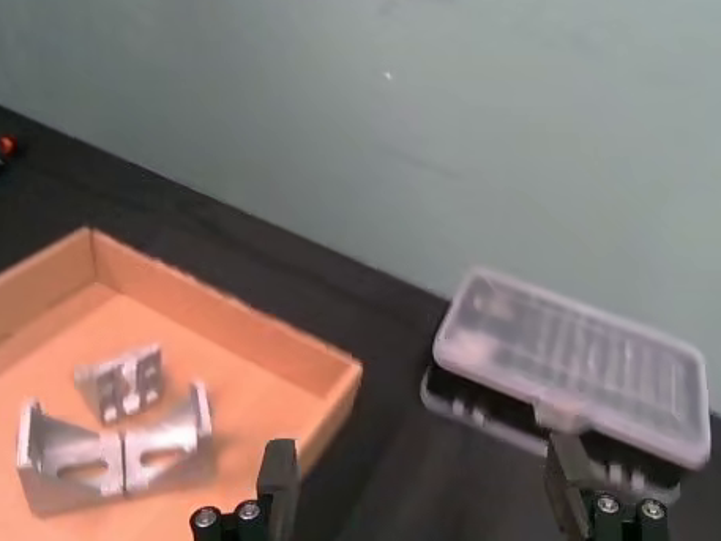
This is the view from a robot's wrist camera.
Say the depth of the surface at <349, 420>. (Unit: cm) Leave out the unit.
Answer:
36.5
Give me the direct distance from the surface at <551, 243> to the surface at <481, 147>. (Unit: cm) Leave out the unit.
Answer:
13.5
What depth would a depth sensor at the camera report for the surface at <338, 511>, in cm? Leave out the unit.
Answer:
32.0
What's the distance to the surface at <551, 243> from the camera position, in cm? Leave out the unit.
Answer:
69.3
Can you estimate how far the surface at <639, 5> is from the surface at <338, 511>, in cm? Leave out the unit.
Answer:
48.7
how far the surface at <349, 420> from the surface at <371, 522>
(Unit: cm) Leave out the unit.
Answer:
6.3
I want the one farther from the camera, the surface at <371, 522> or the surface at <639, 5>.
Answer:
surface at <639, 5>
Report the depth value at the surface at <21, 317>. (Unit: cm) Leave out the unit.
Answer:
37.2
